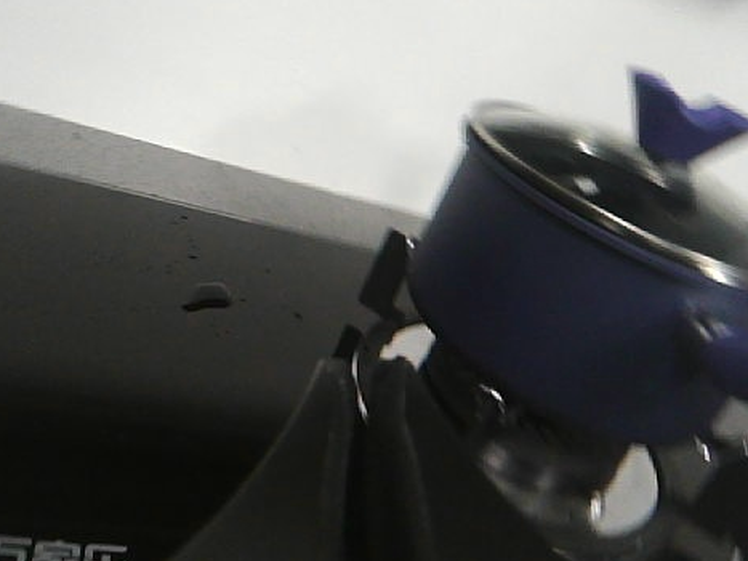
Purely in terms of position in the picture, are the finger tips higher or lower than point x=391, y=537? higher
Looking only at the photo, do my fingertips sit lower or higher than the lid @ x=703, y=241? lower
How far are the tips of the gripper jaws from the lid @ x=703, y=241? 8.6 inches
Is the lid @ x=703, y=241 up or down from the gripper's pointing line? down
